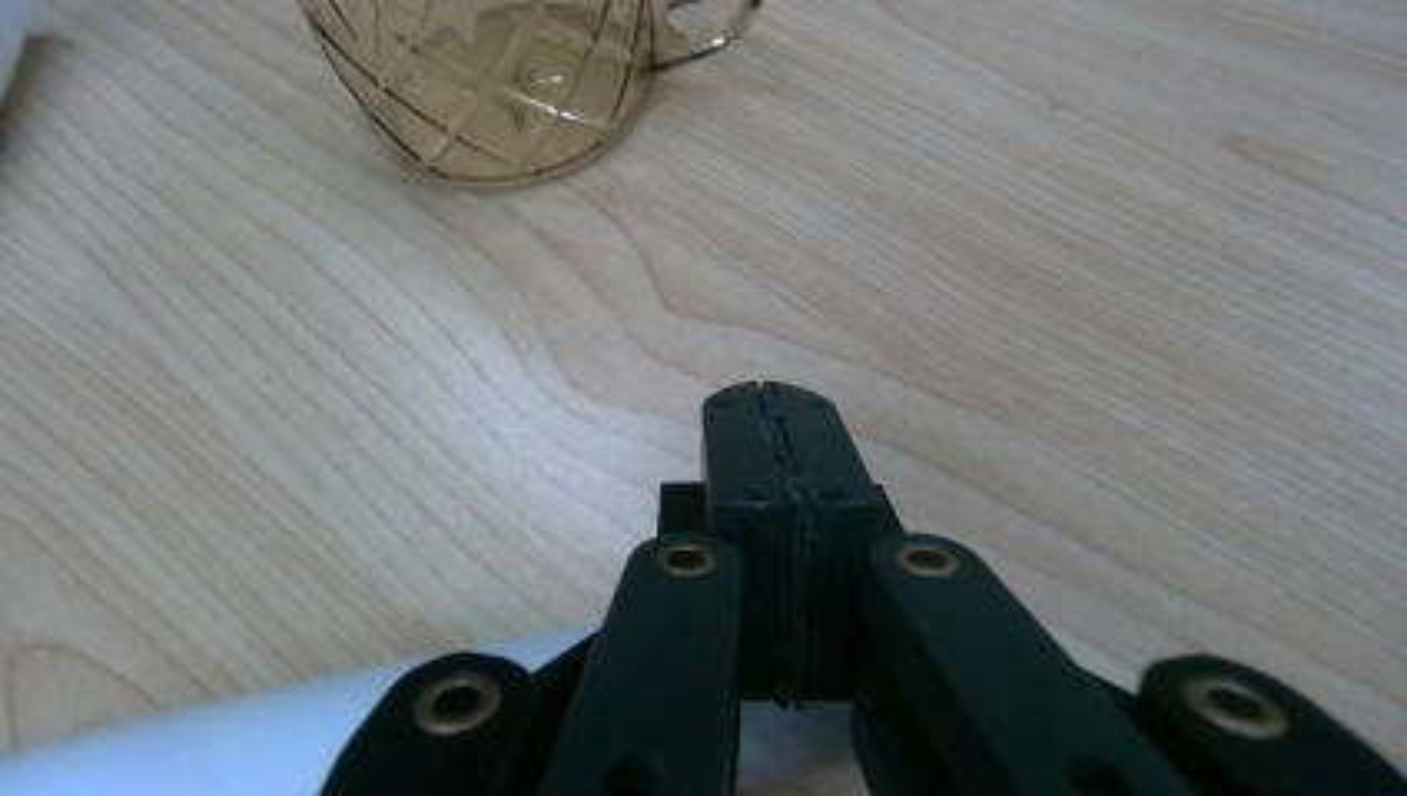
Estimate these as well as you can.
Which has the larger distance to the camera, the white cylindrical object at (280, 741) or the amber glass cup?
amber glass cup
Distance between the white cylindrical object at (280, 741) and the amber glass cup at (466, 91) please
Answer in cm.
12.0
